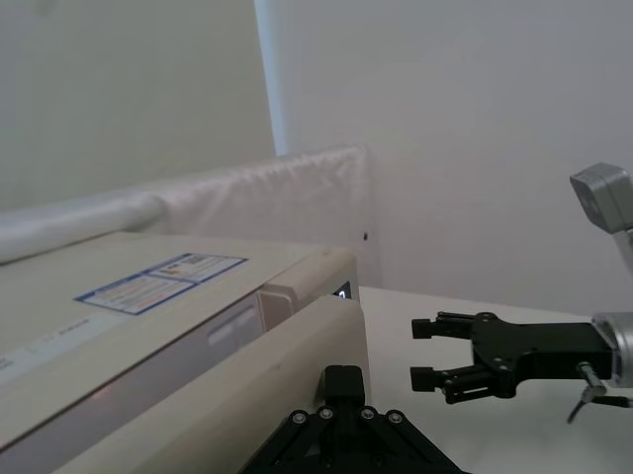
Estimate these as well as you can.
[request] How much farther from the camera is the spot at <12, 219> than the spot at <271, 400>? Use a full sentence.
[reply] Relative to the camera, the spot at <12, 219> is deeper than the spot at <271, 400> by 7.6 in.
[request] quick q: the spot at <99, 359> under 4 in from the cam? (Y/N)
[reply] N
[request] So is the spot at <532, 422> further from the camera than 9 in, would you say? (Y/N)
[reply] Y
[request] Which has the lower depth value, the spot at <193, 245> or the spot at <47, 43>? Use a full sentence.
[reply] Between the spot at <193, 245> and the spot at <47, 43>, the lens is nearest to the spot at <193, 245>.
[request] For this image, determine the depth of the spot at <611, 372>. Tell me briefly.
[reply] The spot at <611, 372> sits 11.5 in from the camera.
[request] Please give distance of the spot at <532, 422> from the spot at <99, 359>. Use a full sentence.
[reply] As the crow flies, the spot at <532, 422> to the spot at <99, 359> is 17.9 in.
